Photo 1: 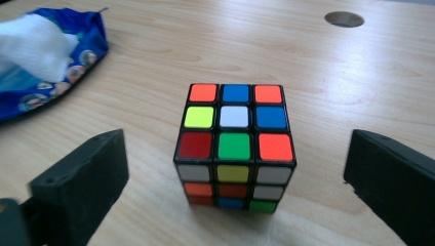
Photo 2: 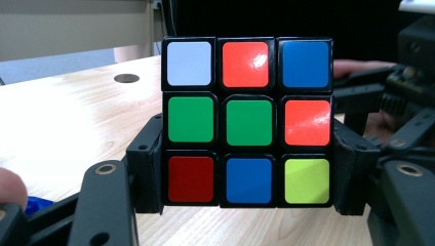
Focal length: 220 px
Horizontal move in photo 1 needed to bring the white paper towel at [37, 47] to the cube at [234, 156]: right.
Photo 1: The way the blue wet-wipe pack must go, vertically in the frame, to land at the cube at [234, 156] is down.
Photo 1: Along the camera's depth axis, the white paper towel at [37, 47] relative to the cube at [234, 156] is farther.
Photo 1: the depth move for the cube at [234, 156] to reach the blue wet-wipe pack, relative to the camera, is farther
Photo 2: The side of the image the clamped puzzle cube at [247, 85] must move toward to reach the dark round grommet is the left.
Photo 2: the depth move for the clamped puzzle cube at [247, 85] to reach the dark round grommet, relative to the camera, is farther
